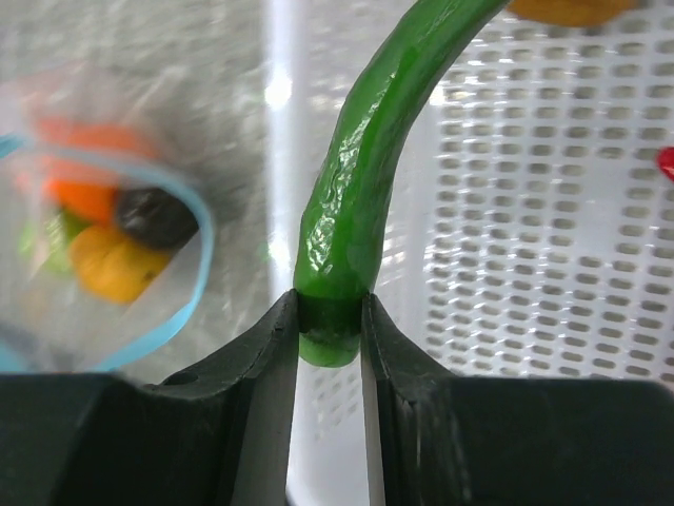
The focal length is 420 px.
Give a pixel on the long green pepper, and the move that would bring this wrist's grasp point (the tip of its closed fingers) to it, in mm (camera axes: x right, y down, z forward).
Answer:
(363, 200), offset (11, -33, -24)

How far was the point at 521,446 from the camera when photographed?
1.18 inches

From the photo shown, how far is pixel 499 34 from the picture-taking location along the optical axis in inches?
8.44

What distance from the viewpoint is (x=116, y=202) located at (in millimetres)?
288

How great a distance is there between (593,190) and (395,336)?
0.170m

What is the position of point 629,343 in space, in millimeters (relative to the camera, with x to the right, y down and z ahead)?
(154, 50, 222)

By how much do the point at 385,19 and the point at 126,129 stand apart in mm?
237

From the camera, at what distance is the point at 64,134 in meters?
0.314

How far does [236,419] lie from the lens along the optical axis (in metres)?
0.064

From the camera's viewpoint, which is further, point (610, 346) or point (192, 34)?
point (192, 34)

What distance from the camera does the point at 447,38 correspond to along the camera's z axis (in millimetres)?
108

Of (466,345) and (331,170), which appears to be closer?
(331,170)

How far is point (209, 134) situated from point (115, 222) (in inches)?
3.76

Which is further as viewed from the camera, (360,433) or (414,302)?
(414,302)

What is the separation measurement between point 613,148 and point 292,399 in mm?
196

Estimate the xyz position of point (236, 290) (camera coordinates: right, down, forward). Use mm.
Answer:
(-92, 33, 348)

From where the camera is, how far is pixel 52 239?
0.331 m

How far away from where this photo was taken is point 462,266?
0.252 m
